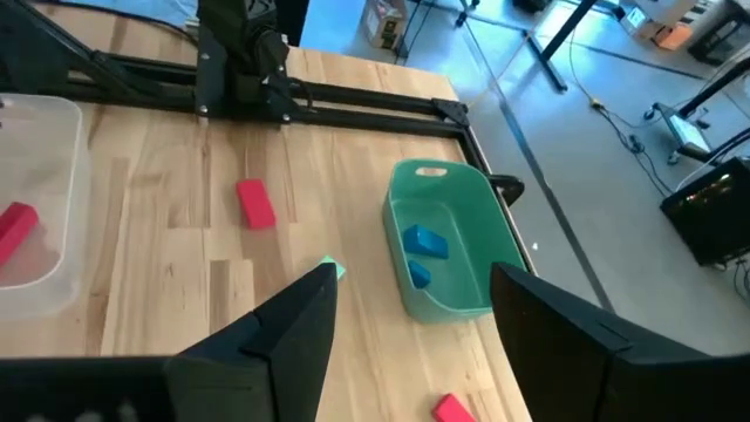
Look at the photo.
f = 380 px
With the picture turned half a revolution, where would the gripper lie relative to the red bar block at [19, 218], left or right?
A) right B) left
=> B)
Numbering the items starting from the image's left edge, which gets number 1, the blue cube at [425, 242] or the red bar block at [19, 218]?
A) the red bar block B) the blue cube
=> A)
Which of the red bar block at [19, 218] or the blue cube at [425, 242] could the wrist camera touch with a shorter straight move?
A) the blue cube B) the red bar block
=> B)
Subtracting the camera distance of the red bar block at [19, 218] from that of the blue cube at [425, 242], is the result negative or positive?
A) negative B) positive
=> B)
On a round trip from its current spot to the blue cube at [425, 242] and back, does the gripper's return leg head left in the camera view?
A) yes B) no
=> A)
